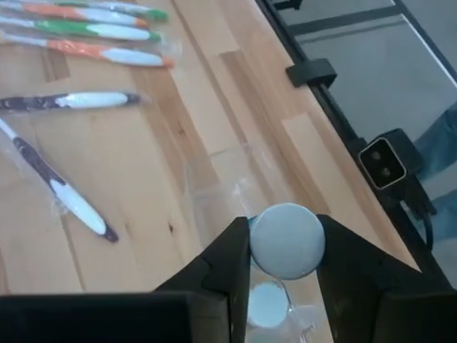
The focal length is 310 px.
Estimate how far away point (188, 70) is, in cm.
32.7
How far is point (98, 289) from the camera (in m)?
0.234
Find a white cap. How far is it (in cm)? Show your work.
Pixel: (287, 229)
Edge pixels: (287, 203), (287, 279)
Size in the image = 279 - 203 = 76 px
Real size ≈ 2.2 cm
Distance from the camera = focal length * real size / size in the image = 310 * 2.2 / 76 = 9.0 cm
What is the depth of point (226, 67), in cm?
33.9
